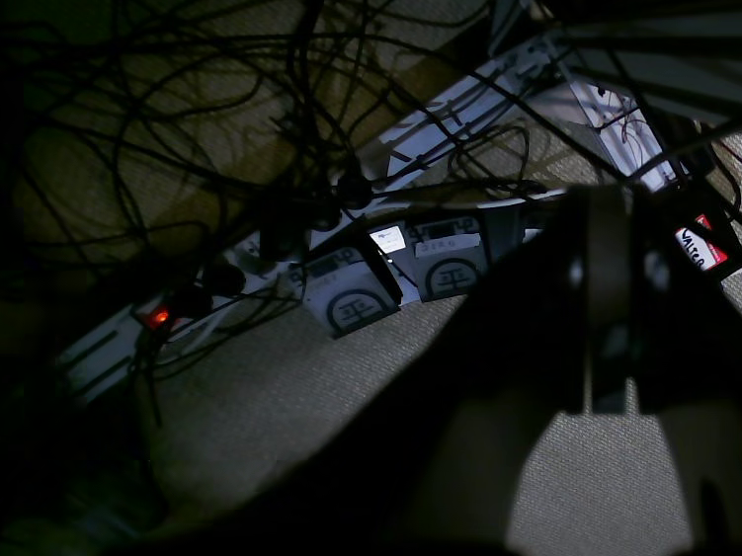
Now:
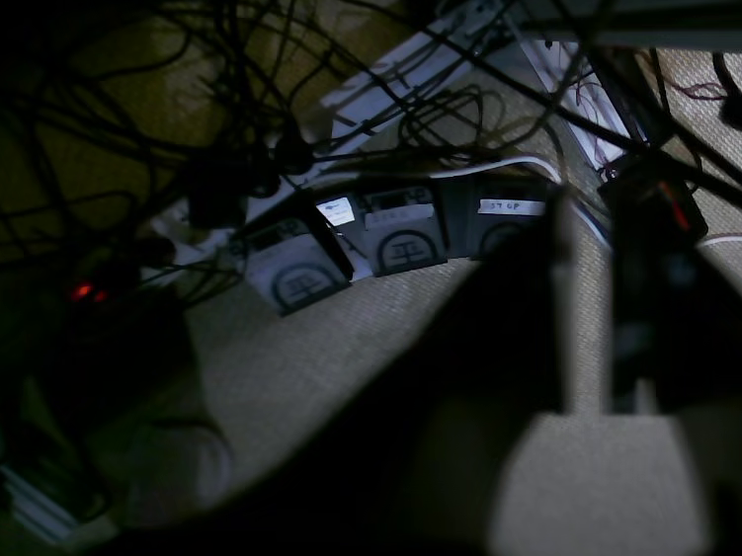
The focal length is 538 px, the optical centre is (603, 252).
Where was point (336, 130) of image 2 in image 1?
[392, 166]
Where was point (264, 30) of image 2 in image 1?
[329, 71]
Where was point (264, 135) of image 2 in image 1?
[326, 170]
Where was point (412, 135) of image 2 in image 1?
[461, 167]
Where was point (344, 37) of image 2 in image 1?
[400, 74]
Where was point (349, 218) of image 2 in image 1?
[400, 246]
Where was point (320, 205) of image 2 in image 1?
[373, 234]
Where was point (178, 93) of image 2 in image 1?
[248, 129]
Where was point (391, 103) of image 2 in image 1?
[444, 139]
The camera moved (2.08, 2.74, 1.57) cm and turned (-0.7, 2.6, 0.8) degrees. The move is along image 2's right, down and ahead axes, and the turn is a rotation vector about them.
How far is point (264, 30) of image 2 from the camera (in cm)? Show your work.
Match in image 1: (329, 71)
Lens distortion: small
Corrected for the turn = (329, 71) rotated by (0.7, -2.6, -0.8) degrees = (294, 63)
Disparity in y = 63 − 30 = 33 px
Pixels from centre = 63 − 252 = -189 px
Depth = (focal length × move down − pixels from centre × move ahead) ÷ disparity = (538 × 2.74 − (-189) × 1.57) ÷ 33 = (1474.12 − (-296.73)) ÷ 33 = 1770.85 ÷ 33 = 53.7 cm
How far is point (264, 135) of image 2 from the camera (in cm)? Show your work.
Match in image 1: (326, 170)
Lens distortion: small
Corrected for the turn = (326, 170) rotated by (0.7, -2.6, -0.8) degrees = (293, 165)
Disparity in y = 165 − 135 = 30 px
Pixels from centre = 165 − 252 = -87 px
Depth = (focal length × move down − pixels from centre × move ahead) ÷ disparity = (538 × 2.74 − (-87) × 1.57) ÷ 30 = (1474.12 − (-136.59)) ÷ 30 = 1610.71 ÷ 30 = 53.7 cm
